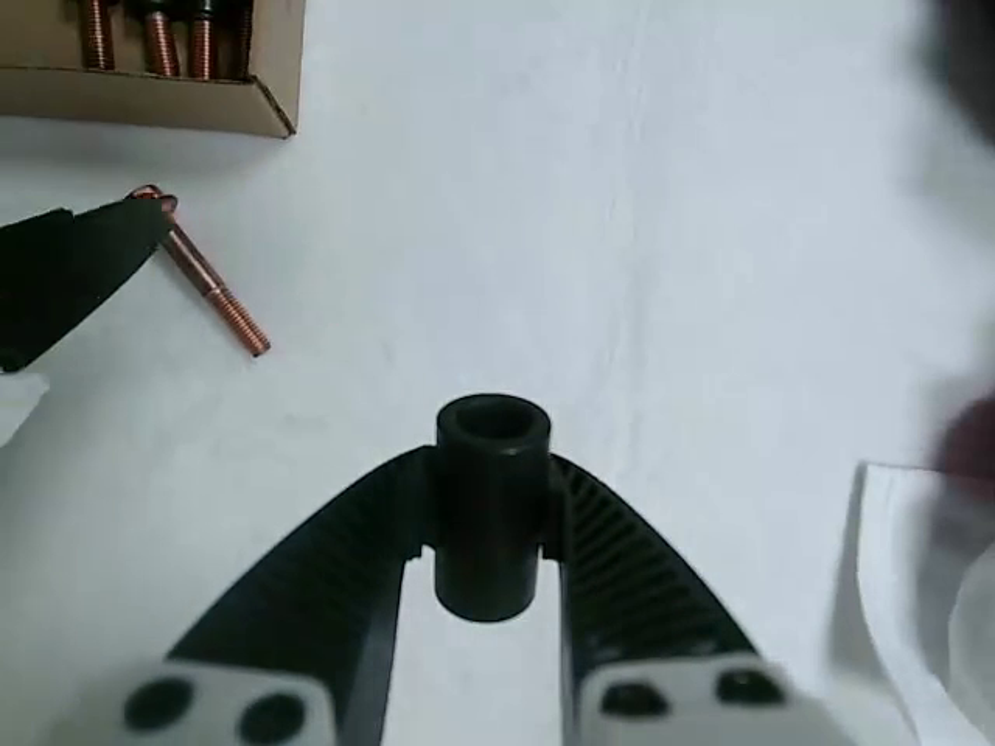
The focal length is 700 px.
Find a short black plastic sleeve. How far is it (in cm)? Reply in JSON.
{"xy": [492, 499], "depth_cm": 11.8}
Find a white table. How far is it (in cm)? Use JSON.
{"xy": [653, 233], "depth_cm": 27.9}
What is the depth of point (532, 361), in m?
0.278
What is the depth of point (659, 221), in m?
0.279
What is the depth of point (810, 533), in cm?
28.3
